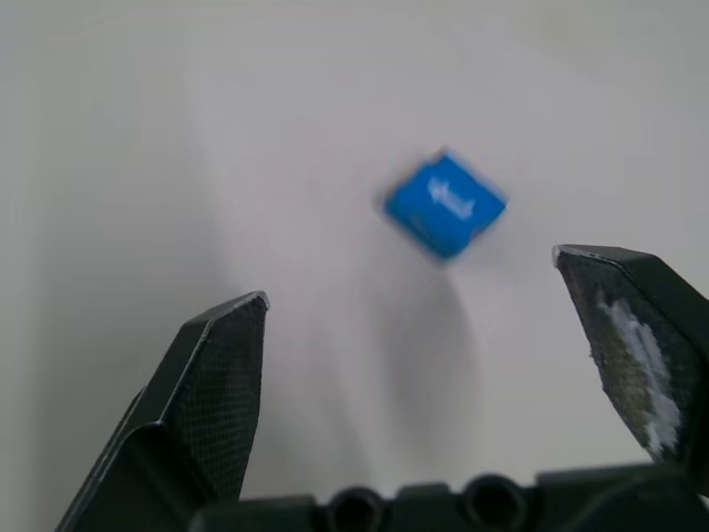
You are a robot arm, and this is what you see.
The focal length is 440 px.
### I want to know how far the surface at (359, 411) is from the camera. Tell me briefly.
I'd say 4.7 inches.

### Note to self: check how much farther the surface at (353, 384) is from the camera than the surface at (226, 415). Tell me briefly.
It's 1.9 inches farther away.

### camera to the surface at (359, 261) distance pls
Tell me briefly.
5.5 inches, roughly.

### Quick one: how much further out is the surface at (387, 234) than the surface at (215, 359)? Tell me briefly.
2.7 inches, approximately.

### What is the depth value of the surface at (177, 385)? Tell me briefly.
That's 2.5 inches.

